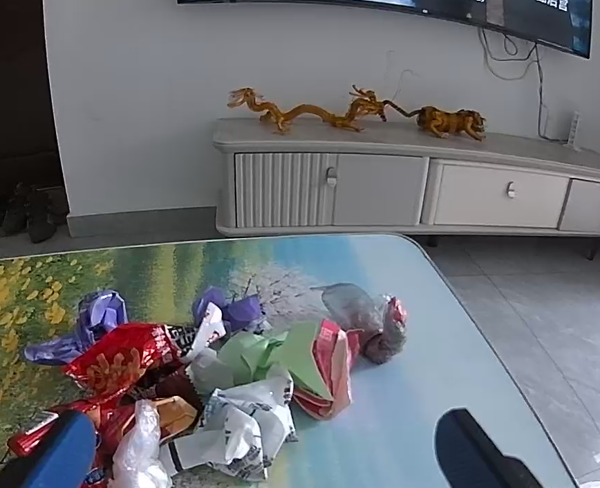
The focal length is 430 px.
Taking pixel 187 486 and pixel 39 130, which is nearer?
pixel 187 486

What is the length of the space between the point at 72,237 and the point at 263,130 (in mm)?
861

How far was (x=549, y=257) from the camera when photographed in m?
1.53

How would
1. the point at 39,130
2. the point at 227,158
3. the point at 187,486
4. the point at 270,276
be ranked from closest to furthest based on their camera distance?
the point at 187,486
the point at 270,276
the point at 227,158
the point at 39,130

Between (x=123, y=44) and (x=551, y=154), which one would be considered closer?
(x=123, y=44)

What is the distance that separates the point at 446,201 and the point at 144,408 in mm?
1256

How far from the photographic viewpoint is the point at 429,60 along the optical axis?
1.35m

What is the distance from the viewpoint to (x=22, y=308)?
0.36m

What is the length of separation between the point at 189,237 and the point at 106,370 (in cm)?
124.9

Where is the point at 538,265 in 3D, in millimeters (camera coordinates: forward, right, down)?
(1456, 926, 60)

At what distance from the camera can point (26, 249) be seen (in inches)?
54.67

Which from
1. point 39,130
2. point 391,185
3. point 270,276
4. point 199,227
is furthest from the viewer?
point 39,130

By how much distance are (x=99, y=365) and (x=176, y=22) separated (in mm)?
1253

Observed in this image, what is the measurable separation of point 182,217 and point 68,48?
750mm

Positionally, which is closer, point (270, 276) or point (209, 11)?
point (270, 276)

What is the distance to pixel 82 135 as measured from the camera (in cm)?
132.1

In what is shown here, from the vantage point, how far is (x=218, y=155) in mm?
1166

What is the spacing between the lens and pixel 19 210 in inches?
58.93

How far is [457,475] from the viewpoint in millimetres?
87

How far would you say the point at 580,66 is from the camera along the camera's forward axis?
1417 mm

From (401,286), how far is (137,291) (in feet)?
0.87

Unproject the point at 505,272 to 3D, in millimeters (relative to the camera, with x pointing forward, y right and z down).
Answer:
(1391, 738, 85)

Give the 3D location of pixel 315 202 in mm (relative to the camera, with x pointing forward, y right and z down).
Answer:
(1243, 46, -122)
